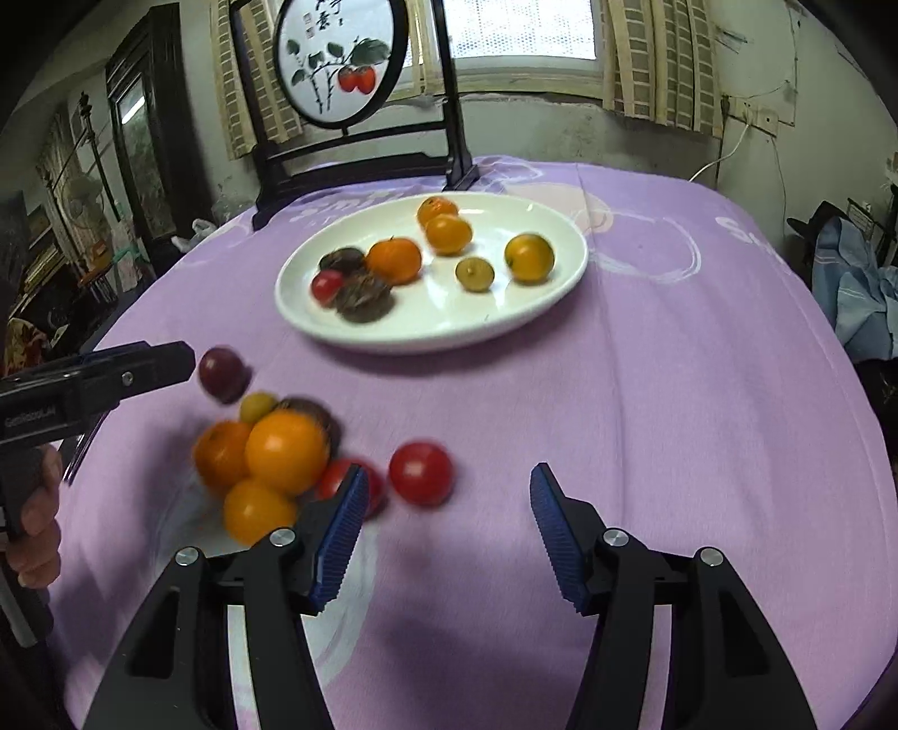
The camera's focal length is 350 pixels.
I'd like to know the width of the red tomato near (421, 472). Roughly is fine. Say it as you would aloud.
Answer: three centimetres
Is the dark red plum near (222, 374) nearer the camera than the red tomato near (421, 472), or is it the reverse?
Answer: the red tomato
From where the camera stands, is the white plate near (439, 331) or the round painted screen near (358, 163) closer?
Answer: the white plate
How far is the small yellow-green fruit near (473, 273) from where the picture was taken? Roughly is fine. Say it as you would aloud.
Answer: twenty-four centimetres
